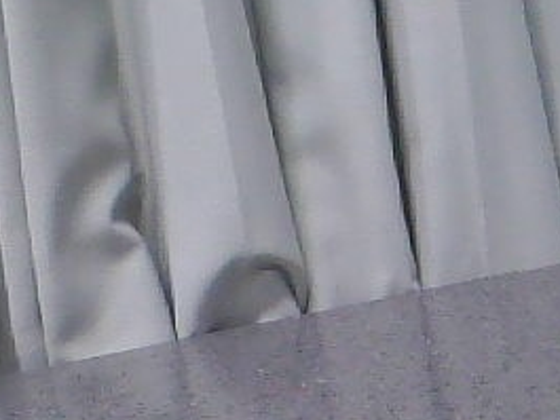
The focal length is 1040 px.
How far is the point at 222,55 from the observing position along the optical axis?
0.70 metres

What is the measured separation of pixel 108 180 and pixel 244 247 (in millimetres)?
108

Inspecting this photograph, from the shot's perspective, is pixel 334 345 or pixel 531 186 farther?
pixel 531 186

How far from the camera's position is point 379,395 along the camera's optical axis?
573 mm

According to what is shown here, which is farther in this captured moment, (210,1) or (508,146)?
(508,146)

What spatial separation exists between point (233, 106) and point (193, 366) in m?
0.17

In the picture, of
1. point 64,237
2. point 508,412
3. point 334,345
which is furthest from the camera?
point 64,237

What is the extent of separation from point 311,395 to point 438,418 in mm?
89

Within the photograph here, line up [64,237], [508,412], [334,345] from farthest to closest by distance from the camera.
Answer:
[64,237] → [334,345] → [508,412]

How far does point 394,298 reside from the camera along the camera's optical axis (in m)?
0.75

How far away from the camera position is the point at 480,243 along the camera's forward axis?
0.76 m

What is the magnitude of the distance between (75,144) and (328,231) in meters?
0.19

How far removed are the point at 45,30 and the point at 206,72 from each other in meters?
0.11

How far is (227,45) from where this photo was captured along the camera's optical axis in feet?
2.29

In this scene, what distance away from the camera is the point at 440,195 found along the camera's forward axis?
2.454 ft

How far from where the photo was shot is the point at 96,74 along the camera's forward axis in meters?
0.72

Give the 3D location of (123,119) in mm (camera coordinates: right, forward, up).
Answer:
(-110, 738, 64)

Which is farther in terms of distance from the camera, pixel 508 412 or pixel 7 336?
pixel 7 336

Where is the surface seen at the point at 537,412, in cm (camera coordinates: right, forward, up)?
(12.8, 51.4, -10.0)

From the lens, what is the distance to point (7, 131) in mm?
693

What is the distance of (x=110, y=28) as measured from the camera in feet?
2.38

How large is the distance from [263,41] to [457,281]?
8.89 inches

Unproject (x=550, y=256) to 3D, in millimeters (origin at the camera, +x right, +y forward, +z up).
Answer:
(202, 773, -35)
